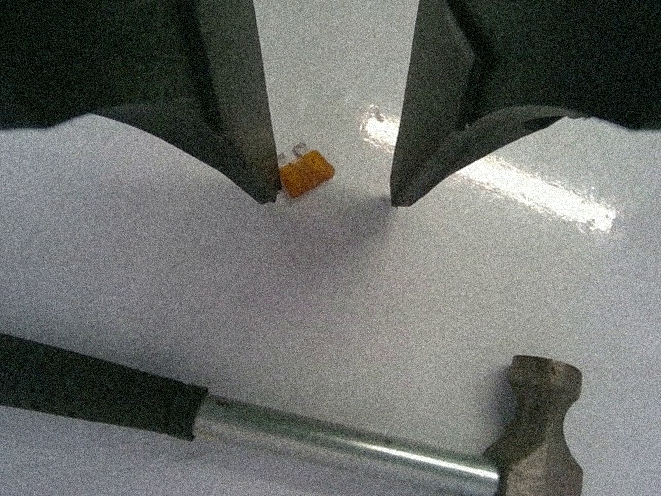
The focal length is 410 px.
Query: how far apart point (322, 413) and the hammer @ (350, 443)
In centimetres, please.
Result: 1.5 cm
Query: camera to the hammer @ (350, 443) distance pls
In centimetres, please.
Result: 11.5 cm
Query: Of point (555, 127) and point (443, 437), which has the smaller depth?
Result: point (443, 437)
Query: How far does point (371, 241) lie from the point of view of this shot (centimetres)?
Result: 14.8 cm
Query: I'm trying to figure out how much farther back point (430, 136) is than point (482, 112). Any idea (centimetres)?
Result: 2.9 cm
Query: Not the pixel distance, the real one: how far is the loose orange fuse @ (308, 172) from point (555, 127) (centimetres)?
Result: 10.9 cm
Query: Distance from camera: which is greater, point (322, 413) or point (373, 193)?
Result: point (373, 193)
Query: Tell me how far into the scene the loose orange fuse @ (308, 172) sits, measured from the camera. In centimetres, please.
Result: 15.4 cm
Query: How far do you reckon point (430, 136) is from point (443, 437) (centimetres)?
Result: 9.3 cm
